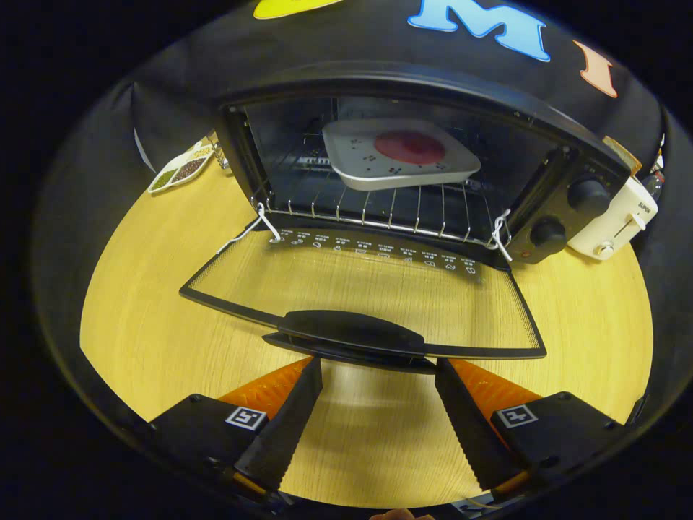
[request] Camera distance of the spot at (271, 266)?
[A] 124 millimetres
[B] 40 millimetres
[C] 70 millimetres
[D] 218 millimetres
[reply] [D]
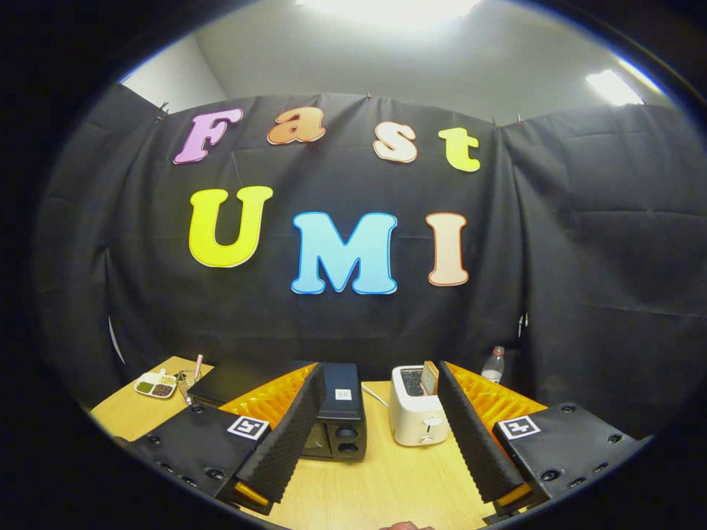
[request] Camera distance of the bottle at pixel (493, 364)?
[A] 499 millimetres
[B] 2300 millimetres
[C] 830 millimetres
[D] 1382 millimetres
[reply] [A]
